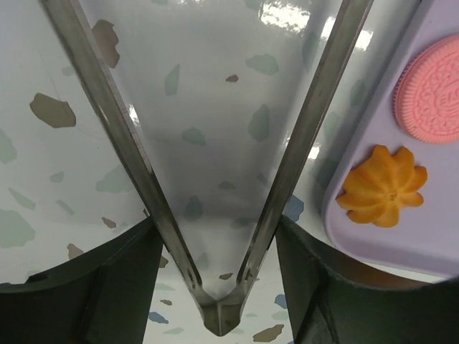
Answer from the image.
<question>Is the orange star's width under 1 inch? Answer yes or no.</question>
<answer>No</answer>
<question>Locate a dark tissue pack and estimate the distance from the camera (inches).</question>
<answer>Not in view</answer>
<question>Let me know the depth of the table at pixel [215, 100]. (Unit: inches)</question>
<answer>Approximately 5 inches</answer>
<question>Where in the image do you see a pink cookie, and how far from the camera (in inches)?</question>
<answer>[430, 89], 4 inches</answer>
